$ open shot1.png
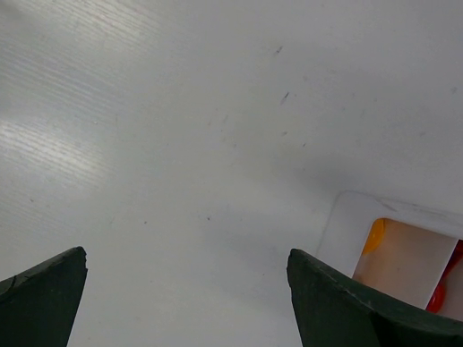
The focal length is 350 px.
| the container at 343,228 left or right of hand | right |
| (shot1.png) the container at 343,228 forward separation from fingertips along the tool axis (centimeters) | 9.4 |
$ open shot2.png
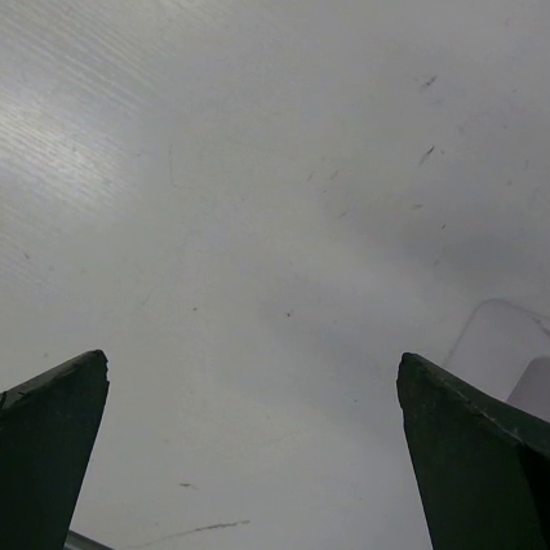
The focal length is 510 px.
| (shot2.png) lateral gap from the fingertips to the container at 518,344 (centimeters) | 13.2 to the right |
